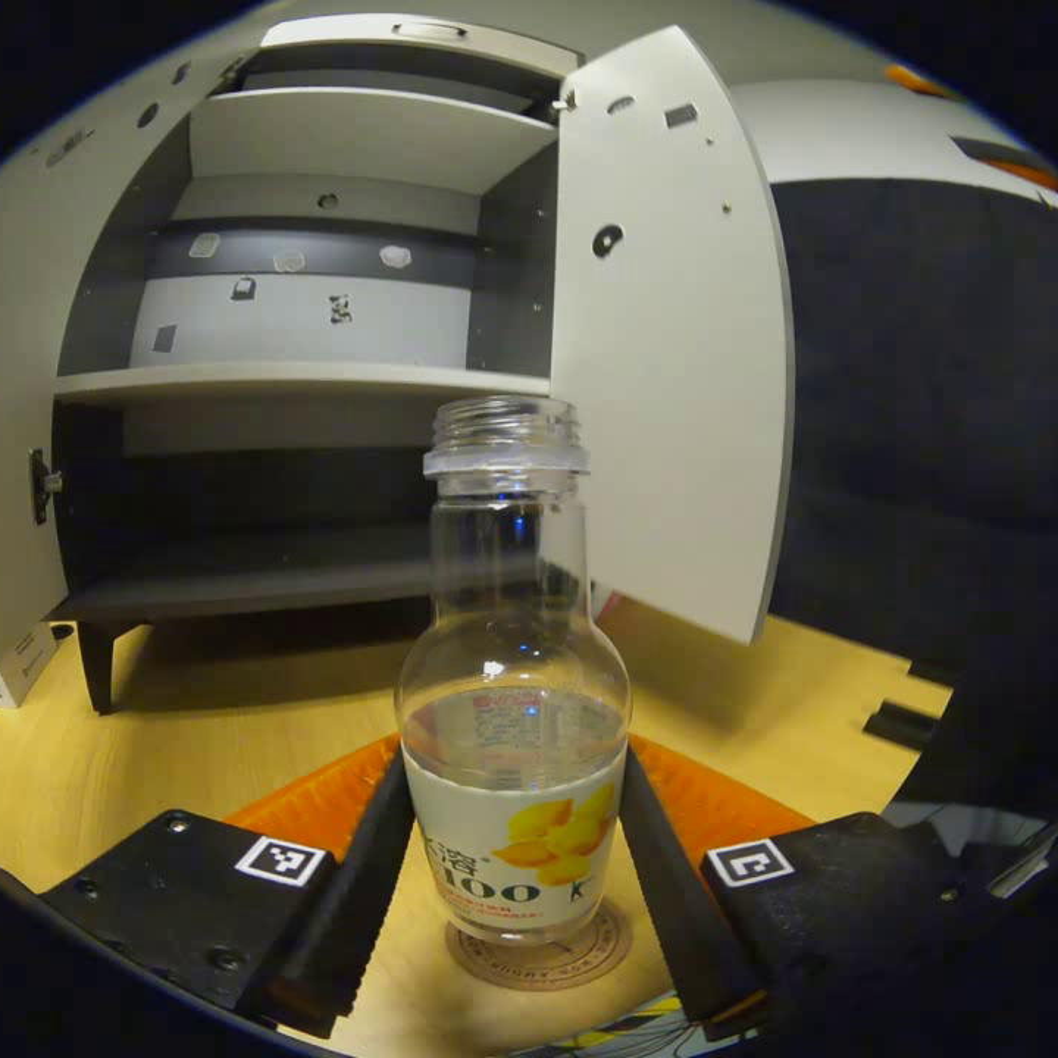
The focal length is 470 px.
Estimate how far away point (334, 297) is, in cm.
52.7
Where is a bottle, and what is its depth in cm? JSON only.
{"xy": [516, 685], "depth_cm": 9.6}
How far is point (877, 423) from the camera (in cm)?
79.7
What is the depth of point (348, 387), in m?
0.374
